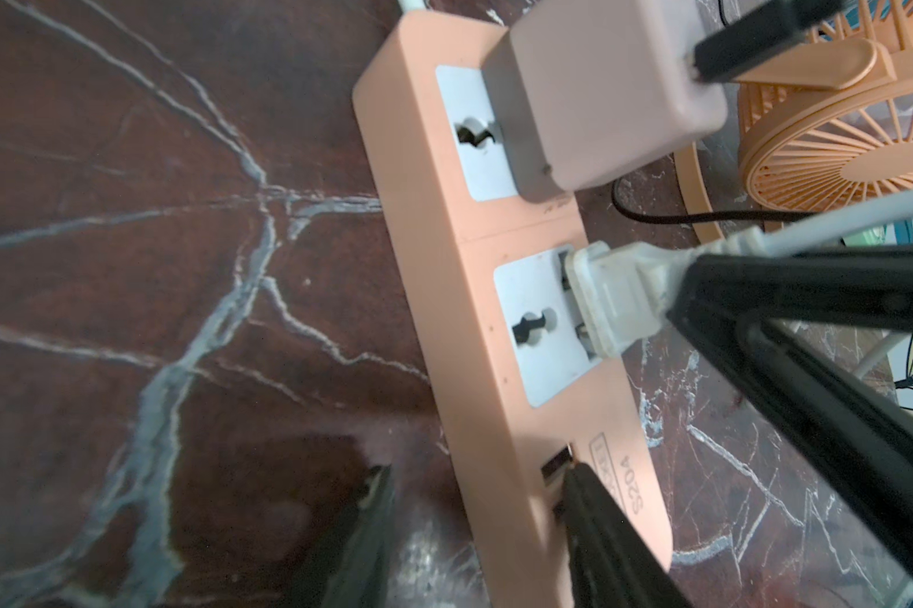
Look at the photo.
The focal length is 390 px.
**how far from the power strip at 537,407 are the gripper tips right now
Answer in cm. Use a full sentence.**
The power strip at 537,407 lies roughly 2.2 cm from the fingertips.

